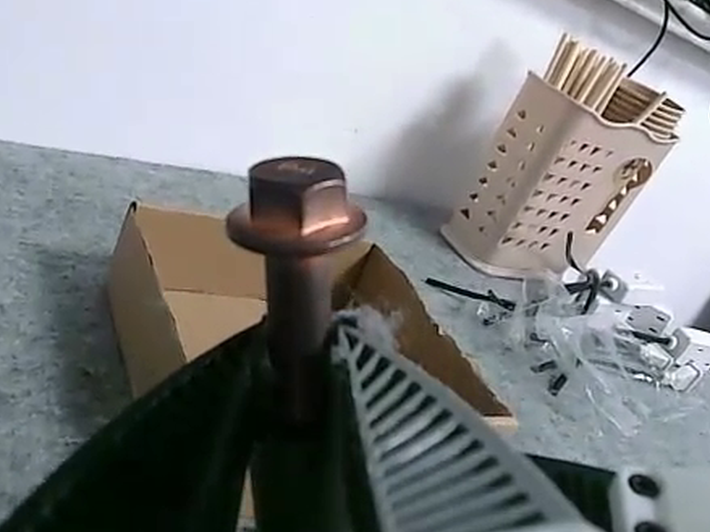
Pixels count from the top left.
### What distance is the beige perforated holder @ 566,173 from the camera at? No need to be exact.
0.62 m

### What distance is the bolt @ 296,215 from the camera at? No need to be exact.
0.11 m

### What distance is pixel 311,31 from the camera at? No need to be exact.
0.52 m

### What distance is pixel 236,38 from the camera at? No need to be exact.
0.49 m

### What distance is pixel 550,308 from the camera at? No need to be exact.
0.60 m

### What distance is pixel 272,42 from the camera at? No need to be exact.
0.51 m

